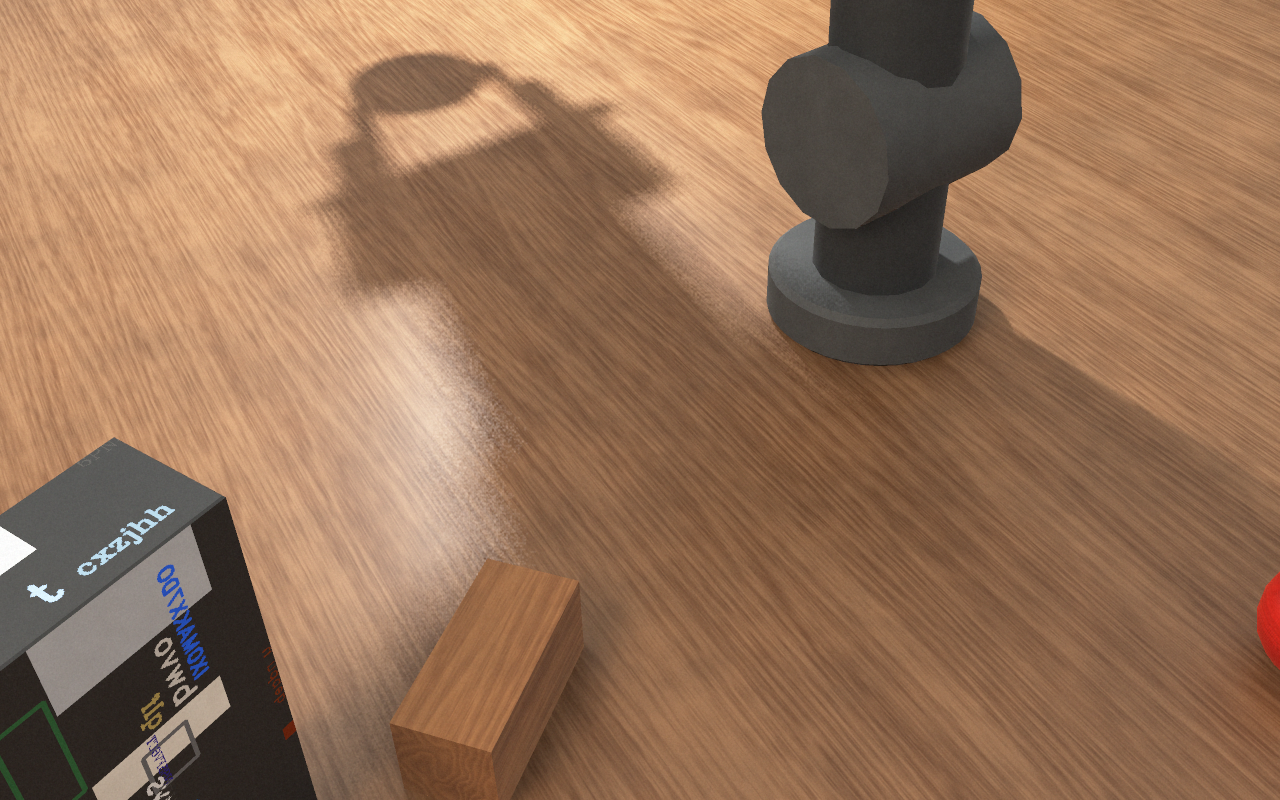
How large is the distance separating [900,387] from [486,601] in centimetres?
30.6

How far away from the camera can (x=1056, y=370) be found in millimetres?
787

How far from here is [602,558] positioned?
0.676 meters

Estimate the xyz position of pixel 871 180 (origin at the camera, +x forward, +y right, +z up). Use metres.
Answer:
(0.711, 0.125, 0.118)

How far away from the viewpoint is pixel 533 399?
776 millimetres

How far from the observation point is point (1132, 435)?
2.430 ft

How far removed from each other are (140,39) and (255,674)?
87.8 centimetres

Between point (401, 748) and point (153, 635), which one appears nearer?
point (153, 635)

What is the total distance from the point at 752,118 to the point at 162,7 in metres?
0.590

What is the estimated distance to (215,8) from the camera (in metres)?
1.233

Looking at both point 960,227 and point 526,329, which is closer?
point 526,329

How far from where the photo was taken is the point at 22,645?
384 mm

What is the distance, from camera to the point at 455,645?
574 mm

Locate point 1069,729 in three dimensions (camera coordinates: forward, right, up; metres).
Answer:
(0.588, 0.192, -0.147)

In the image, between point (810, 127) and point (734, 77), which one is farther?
point (734, 77)

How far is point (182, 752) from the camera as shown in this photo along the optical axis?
45.9cm

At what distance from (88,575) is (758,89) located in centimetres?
78.9

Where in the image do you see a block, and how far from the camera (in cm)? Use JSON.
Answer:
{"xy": [489, 685], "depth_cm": 55.6}
